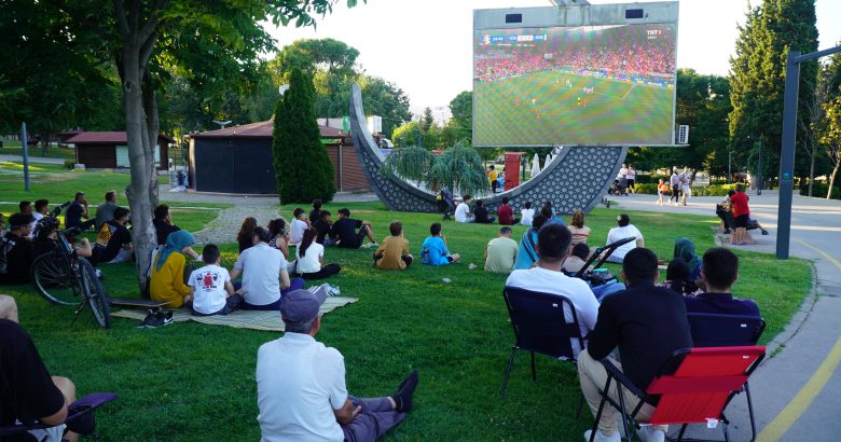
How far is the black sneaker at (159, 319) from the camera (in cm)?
770.3
